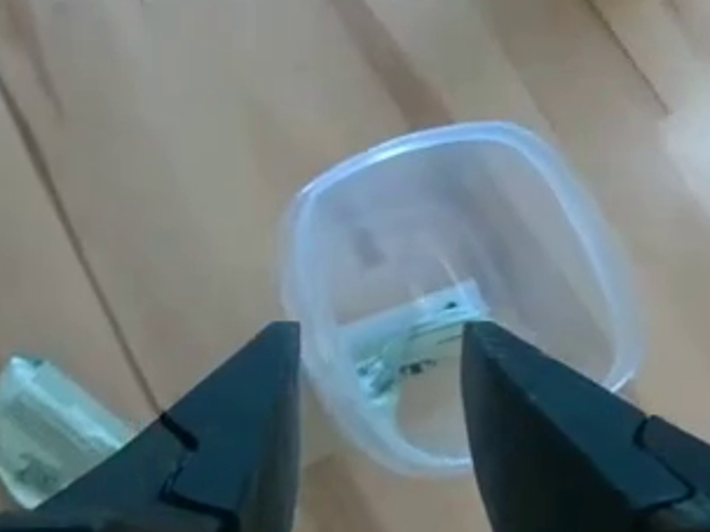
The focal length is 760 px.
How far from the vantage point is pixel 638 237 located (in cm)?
28.8

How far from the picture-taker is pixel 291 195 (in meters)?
0.250

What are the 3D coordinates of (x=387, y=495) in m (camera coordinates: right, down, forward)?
(0.009, 0.068, 0.230)

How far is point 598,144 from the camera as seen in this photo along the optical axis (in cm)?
29.6

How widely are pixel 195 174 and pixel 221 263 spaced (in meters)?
0.031

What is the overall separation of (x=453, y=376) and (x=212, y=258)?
8.5 centimetres

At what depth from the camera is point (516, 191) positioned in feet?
0.889

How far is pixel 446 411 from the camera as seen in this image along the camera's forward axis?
0.243 meters

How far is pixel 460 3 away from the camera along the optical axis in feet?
0.975

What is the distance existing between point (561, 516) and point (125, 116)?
201mm

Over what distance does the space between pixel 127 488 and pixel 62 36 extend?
8.56 inches

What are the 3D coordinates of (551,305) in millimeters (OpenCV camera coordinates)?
(68, 13, 266)

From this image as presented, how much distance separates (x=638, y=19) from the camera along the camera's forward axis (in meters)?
0.324

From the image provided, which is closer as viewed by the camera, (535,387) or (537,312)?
(535,387)

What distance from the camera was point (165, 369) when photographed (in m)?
0.221

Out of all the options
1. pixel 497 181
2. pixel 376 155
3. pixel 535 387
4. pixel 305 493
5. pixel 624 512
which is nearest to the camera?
pixel 624 512

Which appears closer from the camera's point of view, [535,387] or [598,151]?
[535,387]

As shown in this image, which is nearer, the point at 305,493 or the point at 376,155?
the point at 376,155

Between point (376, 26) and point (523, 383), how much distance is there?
0.719 feet

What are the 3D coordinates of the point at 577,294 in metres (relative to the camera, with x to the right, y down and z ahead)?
(0.078, 0.010, 0.273)

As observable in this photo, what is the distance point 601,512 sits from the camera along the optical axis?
0.070m

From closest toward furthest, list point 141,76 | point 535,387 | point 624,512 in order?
point 624,512 → point 535,387 → point 141,76

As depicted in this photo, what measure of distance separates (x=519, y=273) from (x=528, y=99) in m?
0.072
